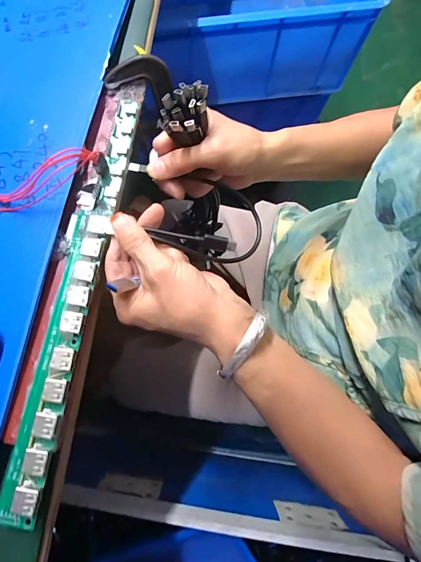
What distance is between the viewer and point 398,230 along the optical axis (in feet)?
0.85

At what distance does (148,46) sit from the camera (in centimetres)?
28.0

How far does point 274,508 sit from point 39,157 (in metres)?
0.53

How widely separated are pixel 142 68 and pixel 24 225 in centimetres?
16.5

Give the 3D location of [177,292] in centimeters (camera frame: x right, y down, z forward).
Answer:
(-2.3, 0.5, 19.3)

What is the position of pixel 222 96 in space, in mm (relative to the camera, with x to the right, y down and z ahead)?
(20, -377, 561)

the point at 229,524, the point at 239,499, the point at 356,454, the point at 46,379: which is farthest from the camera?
the point at 239,499

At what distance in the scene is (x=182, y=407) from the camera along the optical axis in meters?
0.50

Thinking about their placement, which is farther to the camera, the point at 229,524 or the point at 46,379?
the point at 229,524

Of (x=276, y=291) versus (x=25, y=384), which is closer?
(x=25, y=384)

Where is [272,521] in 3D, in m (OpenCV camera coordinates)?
(0.076, 0.306, 0.435)

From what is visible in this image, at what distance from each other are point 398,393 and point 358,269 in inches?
4.10

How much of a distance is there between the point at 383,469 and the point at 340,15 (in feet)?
1.95

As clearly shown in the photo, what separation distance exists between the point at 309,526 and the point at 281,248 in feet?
1.22

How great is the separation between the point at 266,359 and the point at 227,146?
0.517 feet

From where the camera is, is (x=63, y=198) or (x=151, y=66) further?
(x=151, y=66)

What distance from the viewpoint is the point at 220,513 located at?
1.410 ft

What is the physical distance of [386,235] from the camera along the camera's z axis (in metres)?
0.27

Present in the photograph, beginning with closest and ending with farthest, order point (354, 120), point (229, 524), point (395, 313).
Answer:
point (395, 313), point (354, 120), point (229, 524)

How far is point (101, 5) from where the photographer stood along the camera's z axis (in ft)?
0.84

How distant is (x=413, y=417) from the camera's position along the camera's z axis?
0.740 ft

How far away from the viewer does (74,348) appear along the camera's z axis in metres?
0.20

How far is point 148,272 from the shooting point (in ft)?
0.64
